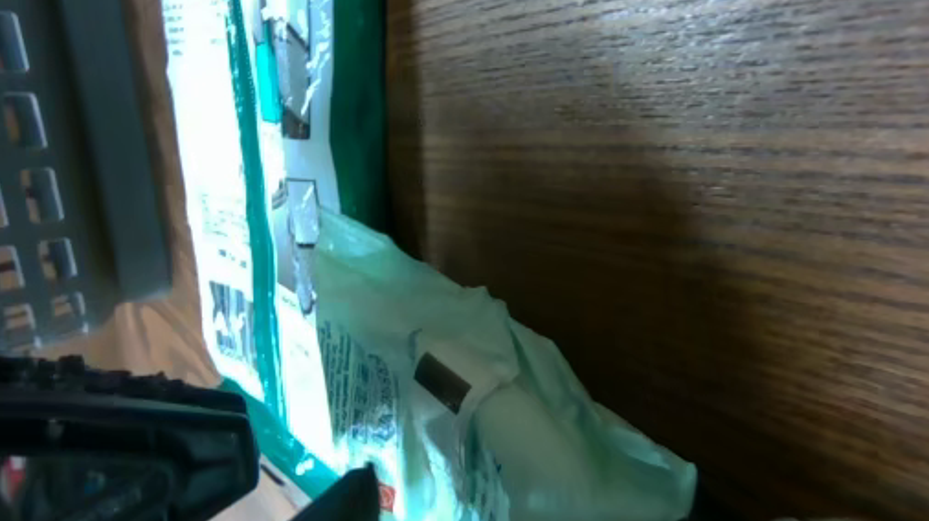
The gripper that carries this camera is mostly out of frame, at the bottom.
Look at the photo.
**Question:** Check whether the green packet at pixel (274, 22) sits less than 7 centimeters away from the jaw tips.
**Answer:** no

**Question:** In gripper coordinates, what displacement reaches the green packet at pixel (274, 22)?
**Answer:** left by 5.3 centimeters / up by 6.9 centimeters / forward by 6.6 centimeters

